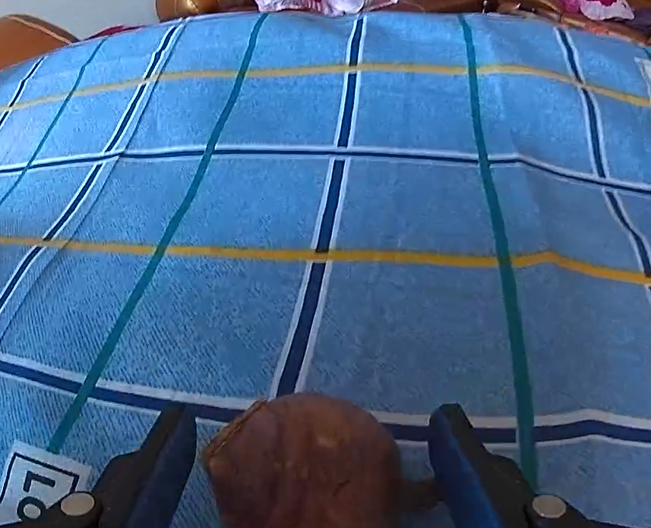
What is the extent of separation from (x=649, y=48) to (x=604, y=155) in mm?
145

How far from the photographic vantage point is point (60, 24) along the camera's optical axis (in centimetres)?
184.5

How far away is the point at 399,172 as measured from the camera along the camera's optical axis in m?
0.239

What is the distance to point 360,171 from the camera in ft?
0.798

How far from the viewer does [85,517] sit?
0.064m

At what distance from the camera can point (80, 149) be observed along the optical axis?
0.287 meters

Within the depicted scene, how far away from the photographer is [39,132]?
0.311m

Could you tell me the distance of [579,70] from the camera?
0.268 meters

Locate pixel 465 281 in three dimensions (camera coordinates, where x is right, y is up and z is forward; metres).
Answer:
(0.056, -0.007, 0.180)

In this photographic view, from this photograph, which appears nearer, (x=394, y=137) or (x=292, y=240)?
(x=292, y=240)

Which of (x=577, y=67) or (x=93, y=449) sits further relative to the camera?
(x=577, y=67)

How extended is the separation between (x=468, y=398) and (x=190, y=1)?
242.2cm

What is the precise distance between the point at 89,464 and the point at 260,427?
77 mm

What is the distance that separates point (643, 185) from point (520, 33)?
0.139 metres

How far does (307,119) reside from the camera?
0.908ft

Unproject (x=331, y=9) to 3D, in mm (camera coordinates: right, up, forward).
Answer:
(40, 1287, 2104)

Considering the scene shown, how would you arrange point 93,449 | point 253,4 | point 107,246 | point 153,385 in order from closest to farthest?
1. point 93,449
2. point 153,385
3. point 107,246
4. point 253,4
